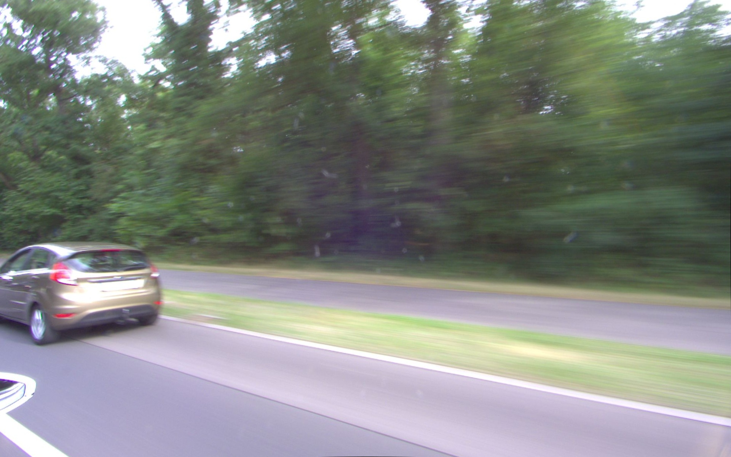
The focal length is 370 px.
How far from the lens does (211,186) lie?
19.3m

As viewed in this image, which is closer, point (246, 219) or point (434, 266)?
point (434, 266)

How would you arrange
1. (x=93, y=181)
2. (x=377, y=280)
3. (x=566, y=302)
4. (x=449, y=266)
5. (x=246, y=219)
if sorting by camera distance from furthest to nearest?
1. (x=93, y=181)
2. (x=246, y=219)
3. (x=449, y=266)
4. (x=377, y=280)
5. (x=566, y=302)

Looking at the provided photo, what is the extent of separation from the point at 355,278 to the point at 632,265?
27.5 feet

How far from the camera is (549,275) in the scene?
10789mm

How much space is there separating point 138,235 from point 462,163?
747 inches

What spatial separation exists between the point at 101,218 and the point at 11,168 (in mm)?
13291

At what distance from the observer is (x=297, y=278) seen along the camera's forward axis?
1230 cm

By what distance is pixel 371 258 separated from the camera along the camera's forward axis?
13.5 meters

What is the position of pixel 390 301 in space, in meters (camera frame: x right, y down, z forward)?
(0.54, 1.41, 8.33)

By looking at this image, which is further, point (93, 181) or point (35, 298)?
point (93, 181)

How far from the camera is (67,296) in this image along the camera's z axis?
16.3ft

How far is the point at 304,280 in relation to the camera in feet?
38.7

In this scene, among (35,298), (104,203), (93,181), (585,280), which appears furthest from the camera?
(93,181)

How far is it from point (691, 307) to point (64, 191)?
33119 millimetres

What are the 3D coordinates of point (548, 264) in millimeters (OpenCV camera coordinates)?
(4725, 724, 9704)

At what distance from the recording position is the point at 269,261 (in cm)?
1591

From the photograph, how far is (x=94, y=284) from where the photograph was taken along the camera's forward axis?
5014 millimetres

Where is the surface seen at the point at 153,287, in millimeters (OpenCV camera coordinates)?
(-3242, 759, 5695)

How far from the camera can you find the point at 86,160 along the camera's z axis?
2847cm

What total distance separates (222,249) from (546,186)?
13830 millimetres

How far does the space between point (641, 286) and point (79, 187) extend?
1252 inches

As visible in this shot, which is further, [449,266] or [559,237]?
[449,266]
